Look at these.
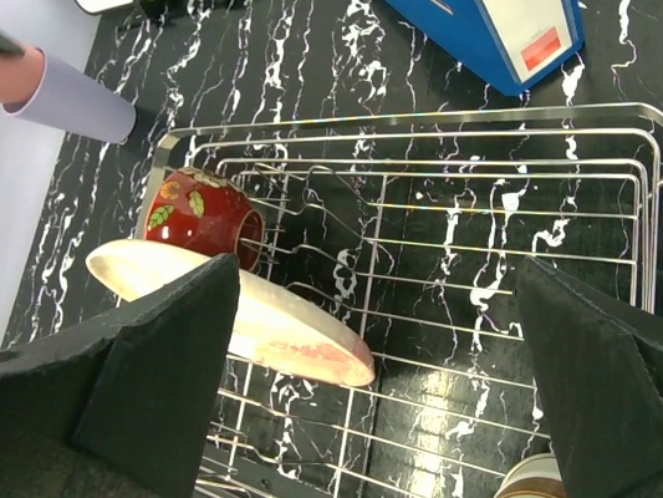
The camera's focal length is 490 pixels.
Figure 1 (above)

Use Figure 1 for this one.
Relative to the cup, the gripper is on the right.
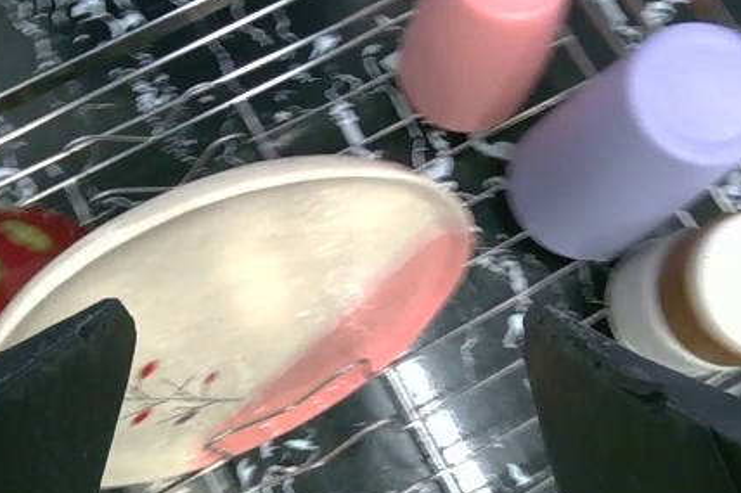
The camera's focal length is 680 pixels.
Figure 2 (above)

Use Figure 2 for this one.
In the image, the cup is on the right.
